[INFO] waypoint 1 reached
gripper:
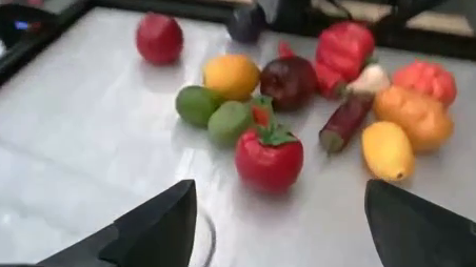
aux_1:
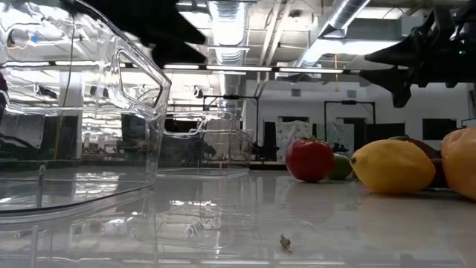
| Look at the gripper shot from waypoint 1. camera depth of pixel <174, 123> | 16.6 inches |
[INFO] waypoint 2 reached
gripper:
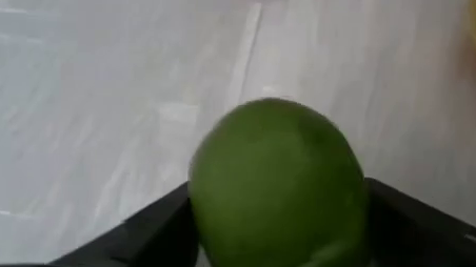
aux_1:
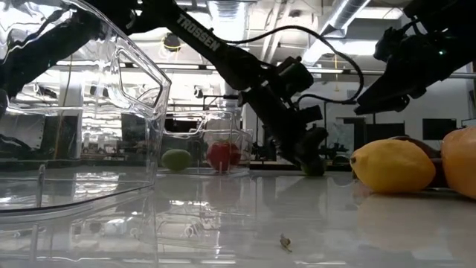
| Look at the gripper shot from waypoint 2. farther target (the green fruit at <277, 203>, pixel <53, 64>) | pixel <53, 64> |
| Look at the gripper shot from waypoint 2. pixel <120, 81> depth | 5.1 inches |
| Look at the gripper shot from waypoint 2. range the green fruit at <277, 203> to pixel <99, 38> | 4.0 inches |
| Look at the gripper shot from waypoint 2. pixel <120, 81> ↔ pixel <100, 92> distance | 0.3 inches |
